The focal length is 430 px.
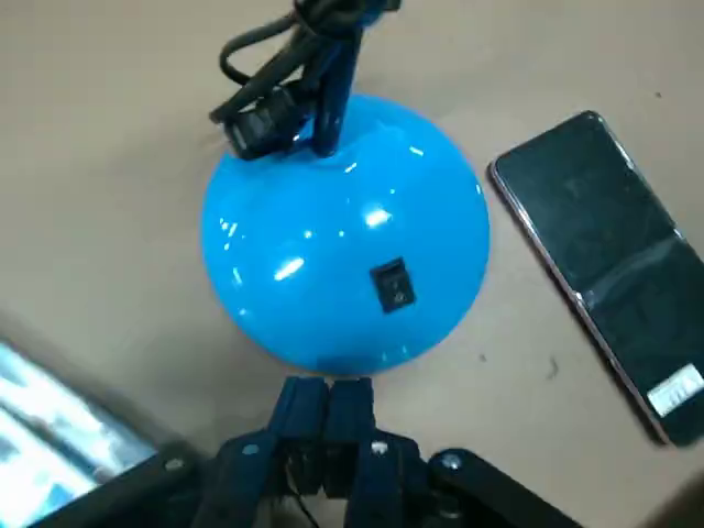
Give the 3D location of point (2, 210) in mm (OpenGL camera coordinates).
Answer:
(-164, 27, -196)

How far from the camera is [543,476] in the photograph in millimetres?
202

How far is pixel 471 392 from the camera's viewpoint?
206 mm

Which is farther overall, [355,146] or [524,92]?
[524,92]

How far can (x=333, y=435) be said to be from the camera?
107 millimetres

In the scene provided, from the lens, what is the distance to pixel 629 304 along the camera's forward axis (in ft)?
0.704

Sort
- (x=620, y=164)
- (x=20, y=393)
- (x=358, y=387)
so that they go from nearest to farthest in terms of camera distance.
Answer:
(x=358, y=387), (x=20, y=393), (x=620, y=164)

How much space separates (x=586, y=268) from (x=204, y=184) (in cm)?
19.8

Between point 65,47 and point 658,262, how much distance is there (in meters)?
0.325

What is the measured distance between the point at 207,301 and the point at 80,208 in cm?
7.5

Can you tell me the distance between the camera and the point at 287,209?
0.196 m

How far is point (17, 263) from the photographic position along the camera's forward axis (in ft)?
0.632

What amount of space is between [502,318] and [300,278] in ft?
0.337

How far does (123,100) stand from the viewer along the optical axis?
212 millimetres

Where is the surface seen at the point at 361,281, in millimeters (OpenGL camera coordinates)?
(3, -6, -198)

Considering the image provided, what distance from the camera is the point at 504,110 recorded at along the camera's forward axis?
9.30 inches

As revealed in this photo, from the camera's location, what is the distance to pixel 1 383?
0.574 feet

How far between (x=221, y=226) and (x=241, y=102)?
65 millimetres

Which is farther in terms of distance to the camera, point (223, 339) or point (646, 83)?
point (646, 83)

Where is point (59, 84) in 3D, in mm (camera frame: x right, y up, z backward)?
(-147, 92, -210)

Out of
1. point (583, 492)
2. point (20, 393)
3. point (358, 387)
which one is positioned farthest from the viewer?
point (583, 492)

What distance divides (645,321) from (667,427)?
0.051 meters
